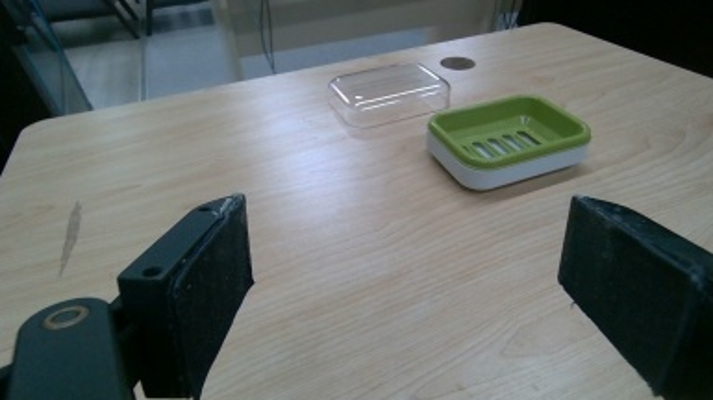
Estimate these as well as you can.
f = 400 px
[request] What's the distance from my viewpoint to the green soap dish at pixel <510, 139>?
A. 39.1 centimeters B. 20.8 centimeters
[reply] A
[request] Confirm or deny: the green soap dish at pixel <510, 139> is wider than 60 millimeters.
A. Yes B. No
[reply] A
